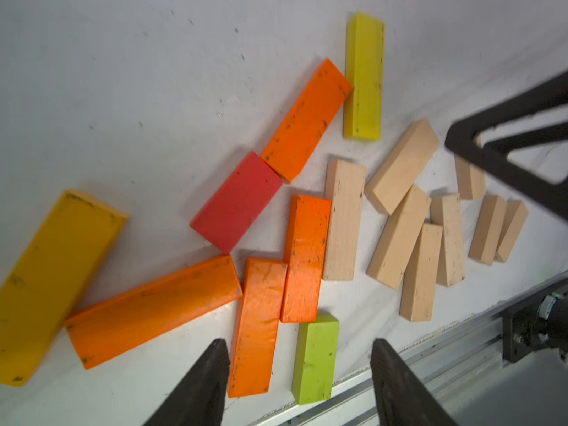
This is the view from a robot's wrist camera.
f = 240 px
> Depth to the lime-green block located at (315, 358), please. [inches] A rough figure will do. Answer in JSON.
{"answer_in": 7}
> How far from the camera would you say pixel (187, 90) is? [inches] A rough figure will do. Answer in JSON.
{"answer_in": 6}
> How far from the camera would you say the orange block located at (255, 332) is? [inches] A rough figure will do. Answer in JSON.
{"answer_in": 6}
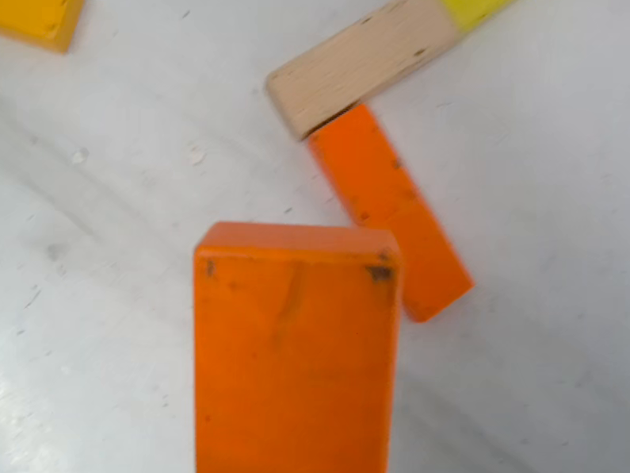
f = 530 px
> Depth to pixel (607, 367), please. [inches] A rough figure will do. Answer in JSON.
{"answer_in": 10}
> How far from the camera would you say the orange body block located at (387, 211) is? [inches] A rough figure will do. Answer in JSON.
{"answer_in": 9}
> How far from the camera would you say pixel (613, 198) is? [inches] A rough figure will do. Answer in JSON.
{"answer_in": 10}
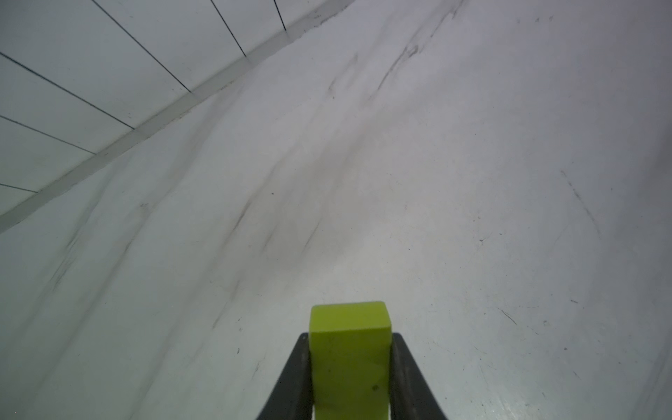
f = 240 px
> Depth to the lime-green block located at (348, 363), please. [inches] A rough figure will do. Answer in JSON.
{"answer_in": 3}
> How far from the camera would you say pixel (261, 298) is? [inches] A rough figure will do. Answer in JSON.
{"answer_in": 8}
> How far from the camera would you say pixel (181, 85) is? [inches] A rough figure will do. Answer in JSON.
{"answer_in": 10}
